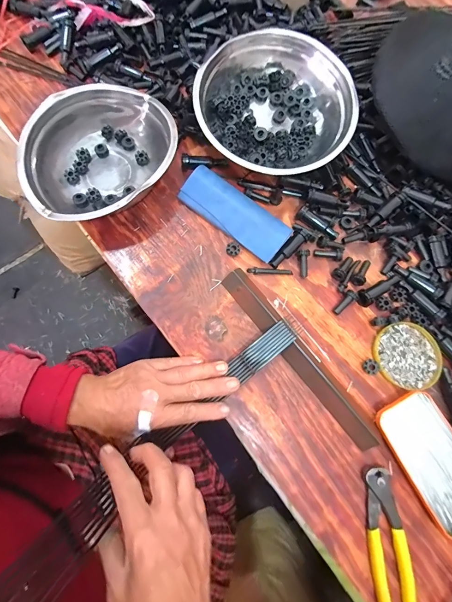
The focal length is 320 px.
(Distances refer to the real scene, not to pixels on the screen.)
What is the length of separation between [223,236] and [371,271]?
218 mm

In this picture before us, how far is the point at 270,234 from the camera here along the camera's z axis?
43.6 centimetres

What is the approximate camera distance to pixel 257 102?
47.6 cm

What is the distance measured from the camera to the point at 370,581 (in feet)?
1.275

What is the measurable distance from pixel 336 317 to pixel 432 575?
0.958 ft

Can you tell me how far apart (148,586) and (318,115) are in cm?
58.6

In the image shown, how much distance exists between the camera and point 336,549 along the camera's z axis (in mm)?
398

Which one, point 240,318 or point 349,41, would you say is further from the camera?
point 349,41

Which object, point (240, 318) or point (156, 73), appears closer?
point (240, 318)

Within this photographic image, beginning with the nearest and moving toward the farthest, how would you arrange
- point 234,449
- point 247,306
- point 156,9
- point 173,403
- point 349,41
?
point 173,403 → point 247,306 → point 156,9 → point 349,41 → point 234,449

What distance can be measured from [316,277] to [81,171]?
1.217 ft

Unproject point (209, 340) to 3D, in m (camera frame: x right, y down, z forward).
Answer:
(-0.023, 0.048, 0.421)

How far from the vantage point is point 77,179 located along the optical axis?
1.437 ft

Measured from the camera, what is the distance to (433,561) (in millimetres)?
399

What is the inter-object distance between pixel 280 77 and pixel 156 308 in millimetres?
399

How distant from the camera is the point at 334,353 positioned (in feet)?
1.436

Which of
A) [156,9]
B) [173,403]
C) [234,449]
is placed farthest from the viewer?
[234,449]

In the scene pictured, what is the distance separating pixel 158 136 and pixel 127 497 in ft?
1.448

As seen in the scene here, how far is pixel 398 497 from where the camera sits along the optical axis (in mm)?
411

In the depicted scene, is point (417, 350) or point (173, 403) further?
point (417, 350)

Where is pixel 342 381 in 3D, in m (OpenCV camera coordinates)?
(0.147, 0.099, 0.430)

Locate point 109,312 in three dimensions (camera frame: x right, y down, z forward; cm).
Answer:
(-42.7, 3.7, 114.4)

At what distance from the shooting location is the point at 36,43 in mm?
472
